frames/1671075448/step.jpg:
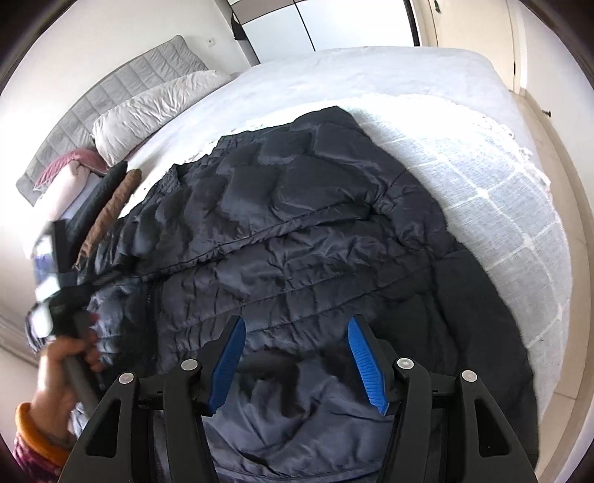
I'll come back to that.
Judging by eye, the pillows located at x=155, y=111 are 86.7 centimetres from the camera.
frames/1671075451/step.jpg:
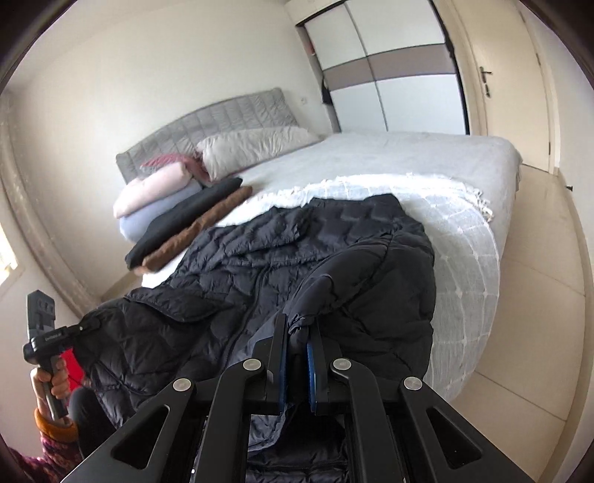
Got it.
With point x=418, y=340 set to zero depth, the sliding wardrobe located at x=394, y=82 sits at 137.2 centimetres.
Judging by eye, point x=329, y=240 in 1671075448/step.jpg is 17.3 centimetres from the camera.
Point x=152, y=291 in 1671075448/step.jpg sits 22.3 centimetres from the camera.
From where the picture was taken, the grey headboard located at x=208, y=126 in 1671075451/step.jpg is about 156.3 centimetres away.
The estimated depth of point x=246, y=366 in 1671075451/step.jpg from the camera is 8.0 centimetres.
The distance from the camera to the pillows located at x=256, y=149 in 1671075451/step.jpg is 146.3 centimetres.
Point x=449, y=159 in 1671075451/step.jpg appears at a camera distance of 66.6 centimetres.
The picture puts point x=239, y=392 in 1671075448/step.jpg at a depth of 12.3 centimetres.
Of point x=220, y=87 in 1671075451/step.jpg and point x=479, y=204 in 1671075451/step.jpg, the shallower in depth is point x=479, y=204 in 1671075451/step.jpg.
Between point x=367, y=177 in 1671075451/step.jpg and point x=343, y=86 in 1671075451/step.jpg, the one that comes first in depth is point x=367, y=177 in 1671075451/step.jpg.
